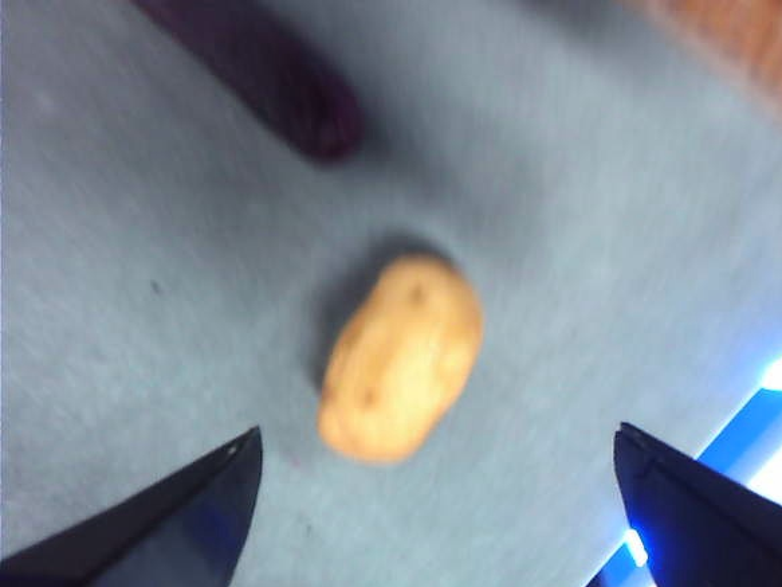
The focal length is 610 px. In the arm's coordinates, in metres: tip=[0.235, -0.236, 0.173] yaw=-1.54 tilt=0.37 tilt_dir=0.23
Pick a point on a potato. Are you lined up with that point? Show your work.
Potato: pixel (400, 357)
Going straight down, the gripper lands at: (463, 388)
Offset right in the picture ≈ -0.025 m
Offset up in the picture ≈ 0.014 m
Picture right, in the arm's axes = (cos(yaw), sin(yaw)) = (cos(-1.54), sin(-1.54)) = (0.031, -1.000)
Picture up, in the arm's axes = (-sin(yaw), cos(yaw)) = (1.000, 0.031)
Move = offset right * picture right + offset up * picture up = -0.025 * (0.031, -1.000) + 0.014 * (1.000, 0.031) = (0.013, 0.025) m
Target = tip + move = (0.235, -0.236) + (0.013, 0.025) = (0.248, -0.211) m
Distance to move = sqrt(0.013^2 + 0.025^2) = 0.028 m
Lined up (within 0.02 m)? 0.028 >= 0.02, so no
